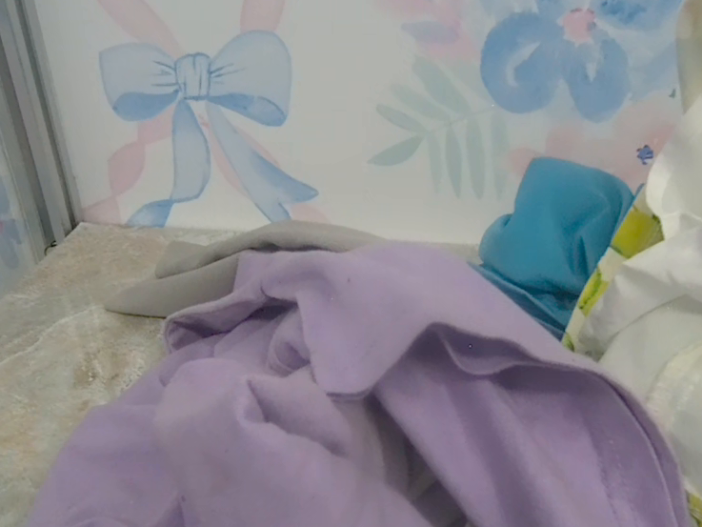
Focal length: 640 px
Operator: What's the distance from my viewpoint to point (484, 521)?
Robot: 188 mm.
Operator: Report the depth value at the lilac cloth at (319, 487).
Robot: 158 mm.
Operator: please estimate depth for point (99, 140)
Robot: 516 mm.
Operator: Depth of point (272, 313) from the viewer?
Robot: 290 mm.
